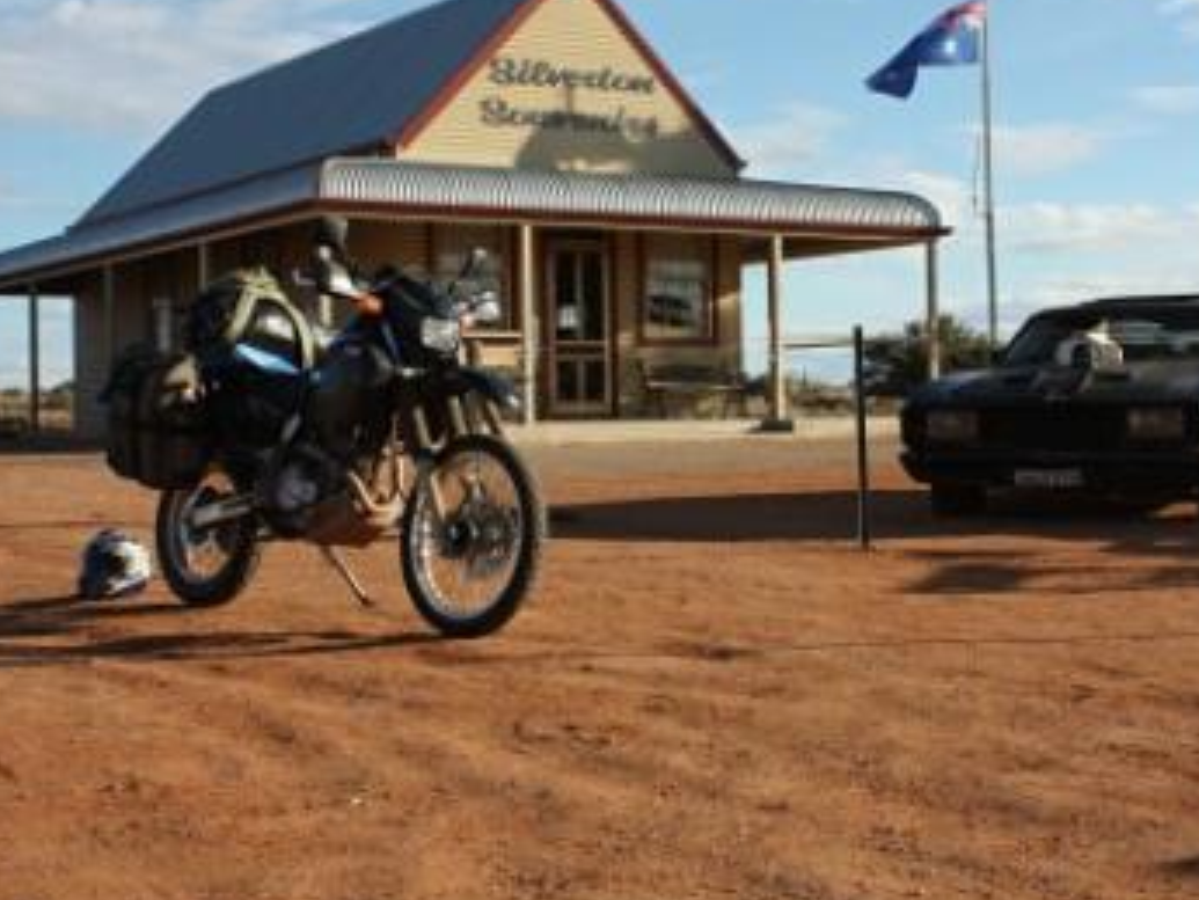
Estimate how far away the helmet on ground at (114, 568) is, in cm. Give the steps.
Edge pixels: (79, 563), (152, 563)
True size ~ 29.4 cm
Size in the image = 152 - 79 = 73 px
Focal length ~ 1990 px
Distance from the camera = focal length * true size / size in the image = 1990 * 29.4 / 73 = 801.5 cm
